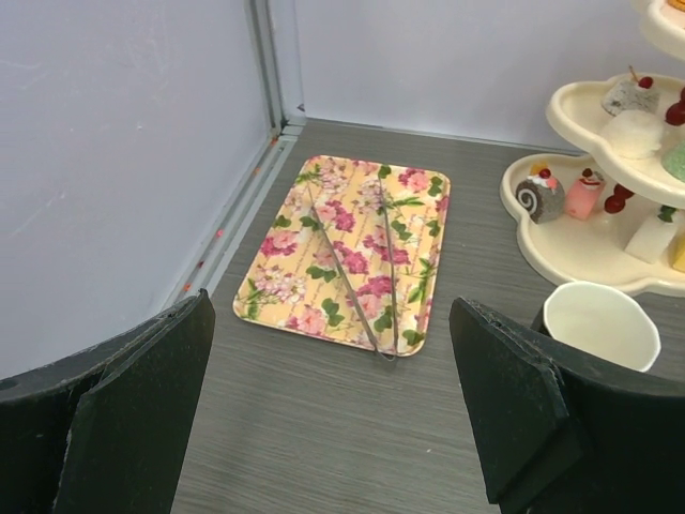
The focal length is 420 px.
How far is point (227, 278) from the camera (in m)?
0.51
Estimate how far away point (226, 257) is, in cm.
53.8
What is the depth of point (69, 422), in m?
0.07
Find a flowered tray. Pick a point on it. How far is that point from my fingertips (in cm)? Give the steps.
Where the fingertips would meet: pixel (334, 311), depth: about 14.9 cm
Flowered tray: pixel (291, 291), depth: about 48.5 cm
Forward = object depth - fingertip depth = 48.5 - 14.9 = 33.6 cm
Right of the fingertips: about -5.7 cm
Down from the fingertips: about 1.9 cm
Straight-line distance = sqrt(forward^2 + right^2 + down^2) = sqrt(33.6^2 + (-5.7)^2 + 1.9^2) = 34.1 cm
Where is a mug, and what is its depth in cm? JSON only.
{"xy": [589, 316], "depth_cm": 35.3}
